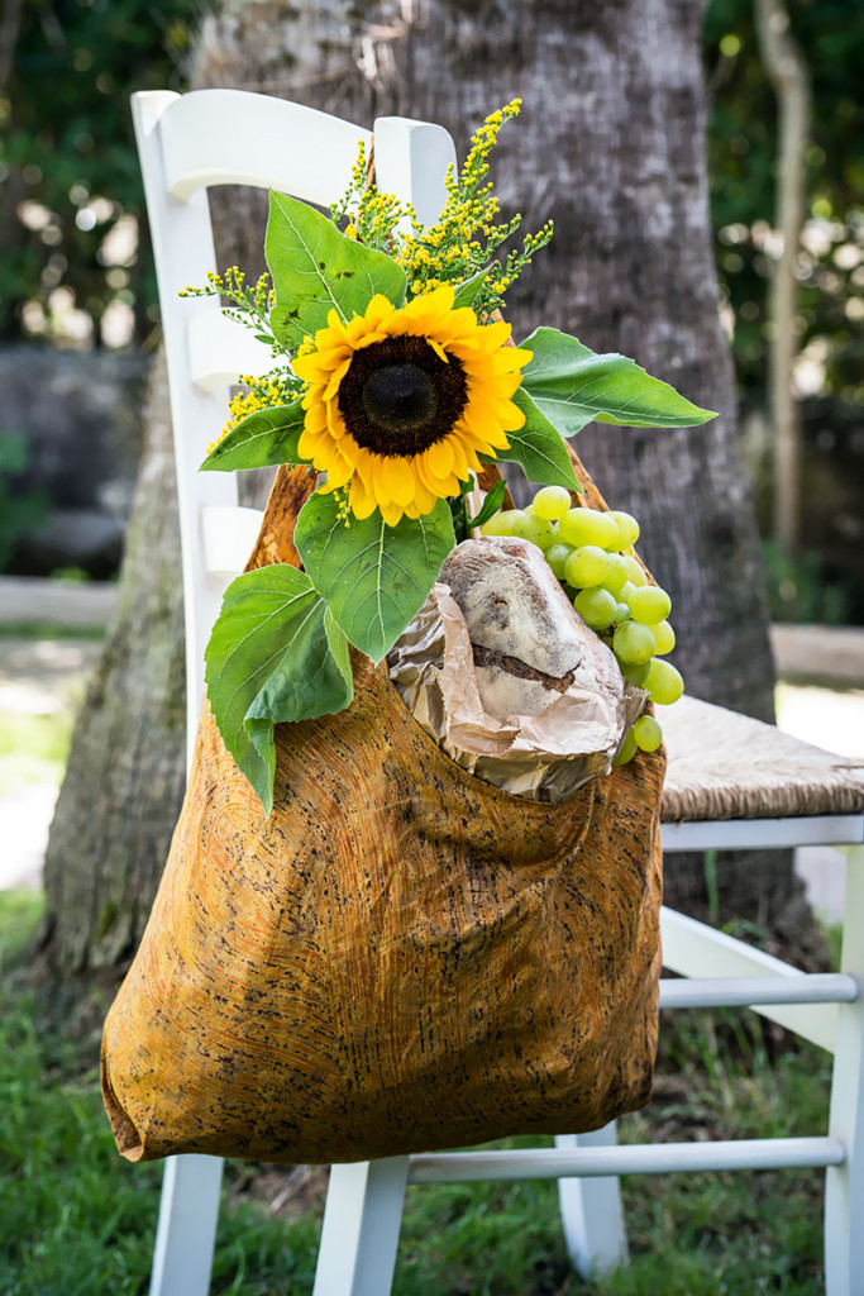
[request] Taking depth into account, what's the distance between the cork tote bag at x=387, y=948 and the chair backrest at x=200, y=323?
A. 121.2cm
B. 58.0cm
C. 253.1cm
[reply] B
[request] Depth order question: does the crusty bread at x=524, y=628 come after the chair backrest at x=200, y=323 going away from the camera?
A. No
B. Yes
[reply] A
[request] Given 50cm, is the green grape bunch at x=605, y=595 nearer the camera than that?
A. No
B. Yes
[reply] A
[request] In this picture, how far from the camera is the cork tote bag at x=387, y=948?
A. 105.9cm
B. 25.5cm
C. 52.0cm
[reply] A
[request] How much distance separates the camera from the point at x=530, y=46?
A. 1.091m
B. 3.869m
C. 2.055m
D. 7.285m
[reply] C
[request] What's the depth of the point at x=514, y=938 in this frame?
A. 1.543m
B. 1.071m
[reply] B
